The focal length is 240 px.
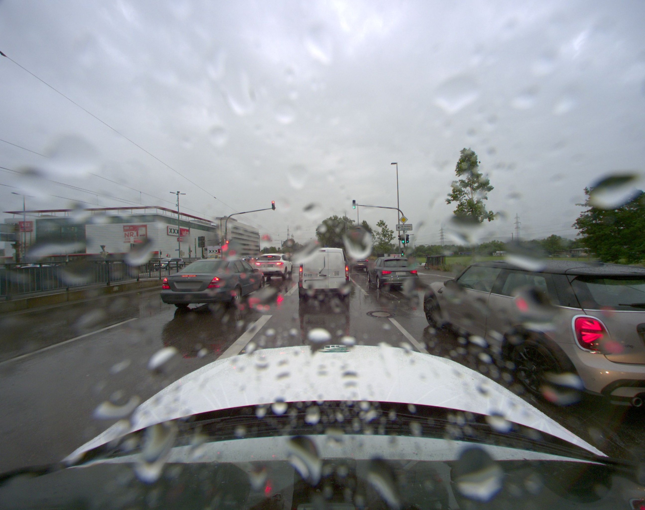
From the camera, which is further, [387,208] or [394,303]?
[387,208]

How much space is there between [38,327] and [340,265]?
8868 millimetres

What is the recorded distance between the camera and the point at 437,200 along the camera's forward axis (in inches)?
861

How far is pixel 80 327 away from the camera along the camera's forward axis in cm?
814

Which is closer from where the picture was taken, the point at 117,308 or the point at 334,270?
the point at 334,270

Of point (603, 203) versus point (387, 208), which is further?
point (603, 203)

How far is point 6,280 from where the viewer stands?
6390 millimetres

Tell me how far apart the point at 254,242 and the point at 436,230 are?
16399mm

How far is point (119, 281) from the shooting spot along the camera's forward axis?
392 inches

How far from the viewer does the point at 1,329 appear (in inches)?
236

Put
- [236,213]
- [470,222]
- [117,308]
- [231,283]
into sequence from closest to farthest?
[231,283] → [117,308] → [470,222] → [236,213]

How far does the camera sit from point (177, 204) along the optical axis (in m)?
46.2

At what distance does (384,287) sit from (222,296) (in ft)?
20.1

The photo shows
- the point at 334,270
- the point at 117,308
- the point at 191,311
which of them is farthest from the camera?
the point at 117,308

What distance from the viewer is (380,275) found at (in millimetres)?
10077

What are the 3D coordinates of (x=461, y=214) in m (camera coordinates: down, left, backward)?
(-2.64, -9.29, -16.66)

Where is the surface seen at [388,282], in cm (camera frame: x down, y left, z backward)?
(116, -245, -970)

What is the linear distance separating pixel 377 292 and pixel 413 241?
48.4ft

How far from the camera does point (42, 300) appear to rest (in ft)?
23.1

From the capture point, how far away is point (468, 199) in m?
17.5

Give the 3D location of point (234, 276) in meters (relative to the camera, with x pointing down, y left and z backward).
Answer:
(0.66, 2.70, -7.07)

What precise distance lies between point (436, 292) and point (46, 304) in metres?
10.7

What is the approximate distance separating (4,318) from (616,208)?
52374 mm
